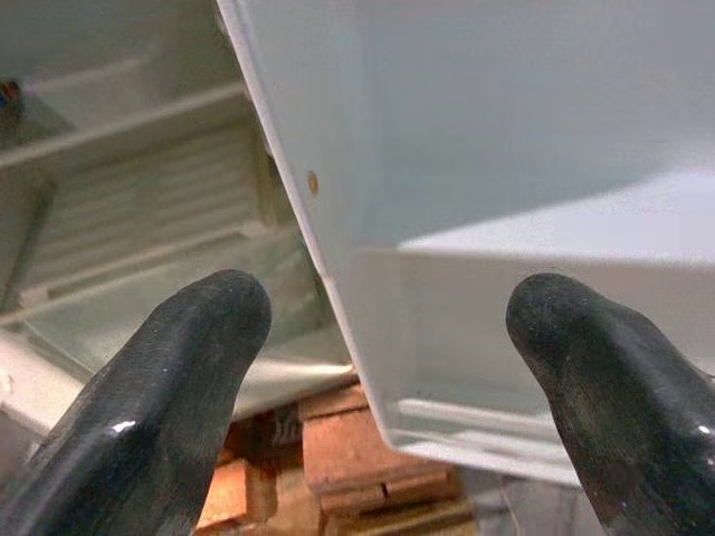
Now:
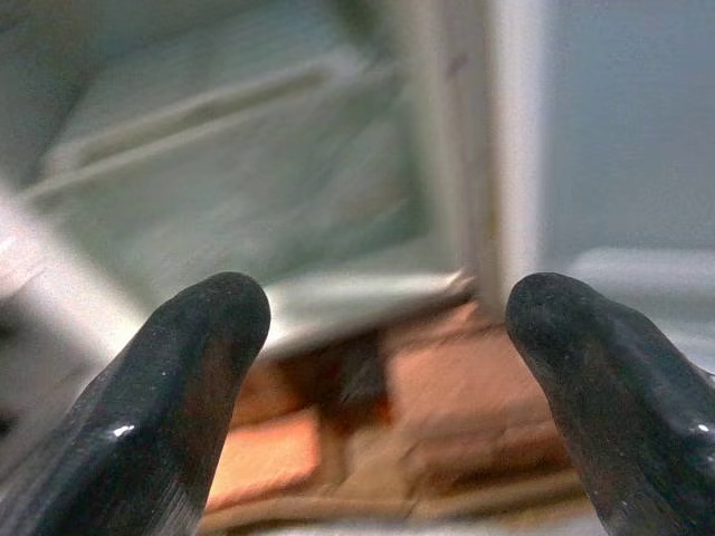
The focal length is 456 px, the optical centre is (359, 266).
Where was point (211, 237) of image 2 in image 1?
hidden
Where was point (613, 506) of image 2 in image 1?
on the gripper
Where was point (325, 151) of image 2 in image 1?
hidden
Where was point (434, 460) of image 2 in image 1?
[335, 506]
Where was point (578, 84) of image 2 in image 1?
[385, 316]
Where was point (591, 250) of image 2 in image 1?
[413, 392]
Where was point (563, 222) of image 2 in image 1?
[392, 378]
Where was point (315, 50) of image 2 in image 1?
[232, 216]
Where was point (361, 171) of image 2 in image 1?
[273, 288]
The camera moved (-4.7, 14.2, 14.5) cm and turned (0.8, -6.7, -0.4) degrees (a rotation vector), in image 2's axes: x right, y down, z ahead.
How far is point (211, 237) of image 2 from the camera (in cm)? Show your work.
In image 1: hidden, so can't triangulate
Estimated depth ~ 51.0 cm
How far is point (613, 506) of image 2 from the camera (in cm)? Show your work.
In image 1: it moves with the camera, so can't triangulate
Estimated depth ~ 7.0 cm
